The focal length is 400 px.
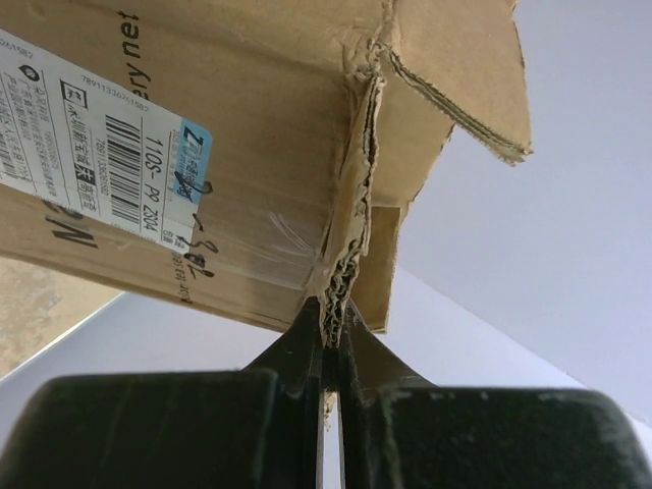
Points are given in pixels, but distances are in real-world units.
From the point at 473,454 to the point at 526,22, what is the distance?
1.419ft

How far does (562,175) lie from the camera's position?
1.379 feet

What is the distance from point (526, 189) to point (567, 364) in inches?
11.07

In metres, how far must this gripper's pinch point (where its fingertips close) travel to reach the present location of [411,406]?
0.12

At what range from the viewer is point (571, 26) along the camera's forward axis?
13.58 inches

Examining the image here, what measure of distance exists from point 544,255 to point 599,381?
0.727ft

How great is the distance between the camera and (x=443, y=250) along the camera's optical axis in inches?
22.57

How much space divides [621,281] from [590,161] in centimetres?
15.2

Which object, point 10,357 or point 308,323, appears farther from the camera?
point 10,357

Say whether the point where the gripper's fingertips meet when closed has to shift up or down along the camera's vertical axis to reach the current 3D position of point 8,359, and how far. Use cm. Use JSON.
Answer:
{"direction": "down", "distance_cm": 8.5}

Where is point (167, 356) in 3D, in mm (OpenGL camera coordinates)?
(-201, -127, -480)

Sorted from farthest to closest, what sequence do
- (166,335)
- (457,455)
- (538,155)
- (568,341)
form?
1. (568,341)
2. (166,335)
3. (538,155)
4. (457,455)

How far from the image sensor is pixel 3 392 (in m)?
0.40

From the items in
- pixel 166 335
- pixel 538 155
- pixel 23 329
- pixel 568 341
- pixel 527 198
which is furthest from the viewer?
pixel 568 341

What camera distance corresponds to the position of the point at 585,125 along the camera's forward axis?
38.2 centimetres

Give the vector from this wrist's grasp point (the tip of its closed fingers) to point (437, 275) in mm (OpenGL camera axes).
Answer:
(158, -20, -460)

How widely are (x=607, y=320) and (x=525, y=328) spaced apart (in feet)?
0.35

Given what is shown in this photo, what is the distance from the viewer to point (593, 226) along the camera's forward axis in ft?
1.42

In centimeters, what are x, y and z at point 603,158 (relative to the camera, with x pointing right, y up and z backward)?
(26.4, 9.1, -38.8)

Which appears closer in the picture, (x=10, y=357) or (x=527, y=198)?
(x=10, y=357)

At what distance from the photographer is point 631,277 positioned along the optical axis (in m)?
0.44

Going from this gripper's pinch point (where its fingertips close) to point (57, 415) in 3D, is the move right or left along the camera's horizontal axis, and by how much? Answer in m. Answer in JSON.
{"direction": "left", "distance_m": 0.021}

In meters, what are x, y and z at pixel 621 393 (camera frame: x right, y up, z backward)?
(0.396, -0.197, -0.545)

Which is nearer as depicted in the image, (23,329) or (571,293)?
(23,329)

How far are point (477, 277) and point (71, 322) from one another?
50.3 cm

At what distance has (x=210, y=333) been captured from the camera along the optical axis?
50.9cm

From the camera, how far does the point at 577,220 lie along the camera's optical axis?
0.44 metres
